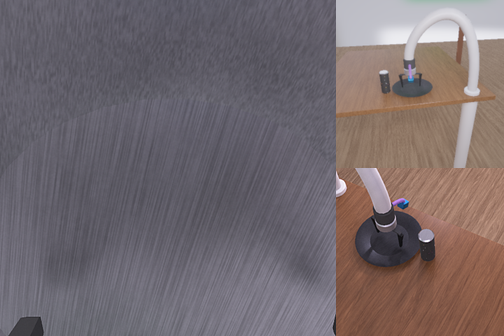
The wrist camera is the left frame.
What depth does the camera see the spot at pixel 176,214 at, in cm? about 11.2 cm
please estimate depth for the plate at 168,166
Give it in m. about 0.105 m
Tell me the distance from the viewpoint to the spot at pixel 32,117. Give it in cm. about 9.9 cm
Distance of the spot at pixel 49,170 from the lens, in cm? about 10.8 cm
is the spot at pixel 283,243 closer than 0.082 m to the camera no
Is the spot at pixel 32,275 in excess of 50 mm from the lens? yes
